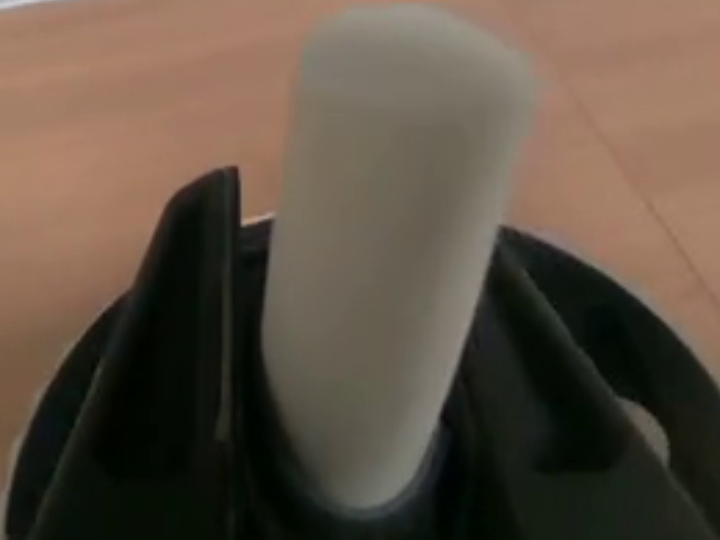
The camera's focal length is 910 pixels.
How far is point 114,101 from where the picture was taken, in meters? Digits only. 0.54
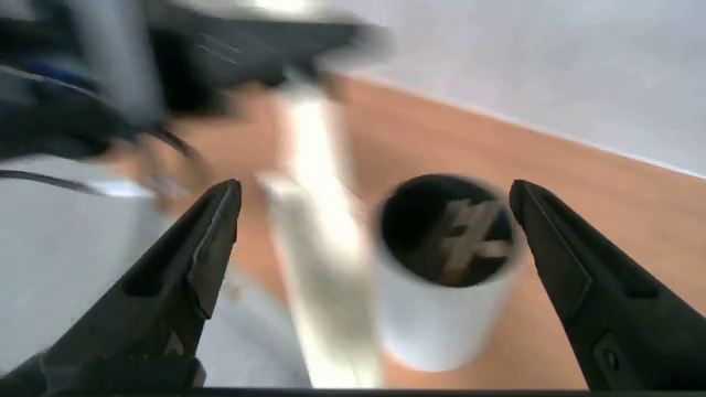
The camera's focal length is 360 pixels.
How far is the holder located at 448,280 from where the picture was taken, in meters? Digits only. 0.33
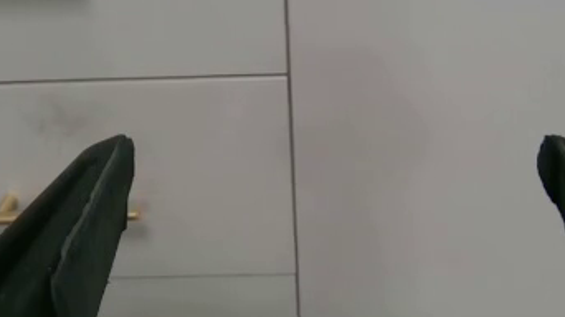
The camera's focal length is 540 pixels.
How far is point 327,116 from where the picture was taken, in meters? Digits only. 0.42
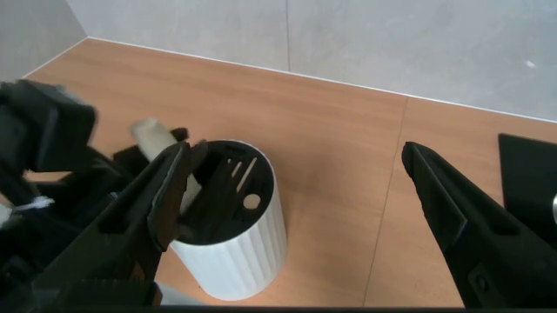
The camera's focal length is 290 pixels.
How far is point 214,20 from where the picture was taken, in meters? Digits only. 0.77
